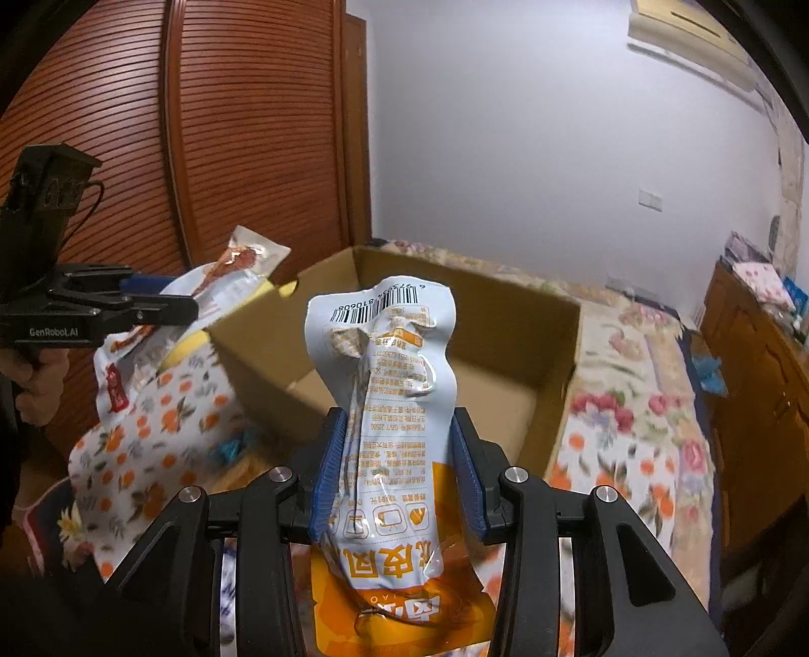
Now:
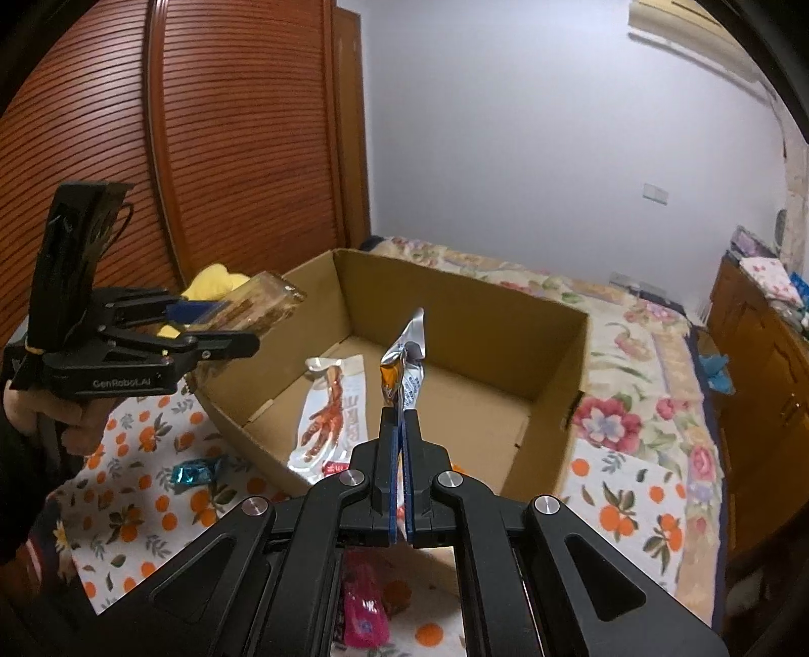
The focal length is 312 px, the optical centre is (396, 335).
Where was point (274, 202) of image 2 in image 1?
[283, 204]
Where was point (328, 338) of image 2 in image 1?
hidden
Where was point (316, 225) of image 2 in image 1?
[322, 227]
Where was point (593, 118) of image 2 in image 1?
[591, 126]
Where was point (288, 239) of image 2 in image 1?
[295, 240]
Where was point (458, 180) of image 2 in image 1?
[458, 186]
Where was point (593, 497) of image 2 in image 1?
[589, 467]
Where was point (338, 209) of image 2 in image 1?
[343, 212]
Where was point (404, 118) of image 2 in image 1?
[407, 124]
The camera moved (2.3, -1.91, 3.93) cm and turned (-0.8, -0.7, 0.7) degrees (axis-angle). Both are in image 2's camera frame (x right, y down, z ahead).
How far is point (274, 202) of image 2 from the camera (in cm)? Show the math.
Same point in image 1: (283, 204)
Lens distortion: too large to triangulate
Estimated depth ~ 92.0 cm
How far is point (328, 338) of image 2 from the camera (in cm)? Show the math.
Same point in image 1: hidden, so can't triangulate
Estimated depth ~ 39.5 cm
